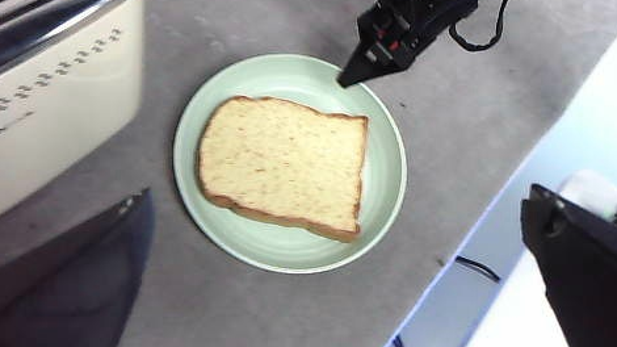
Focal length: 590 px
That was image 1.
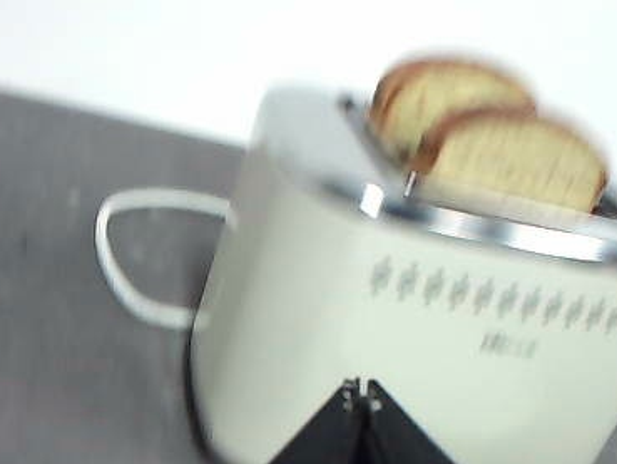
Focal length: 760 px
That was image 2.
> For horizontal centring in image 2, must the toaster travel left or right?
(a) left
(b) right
a
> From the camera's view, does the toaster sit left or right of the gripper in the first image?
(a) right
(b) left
b
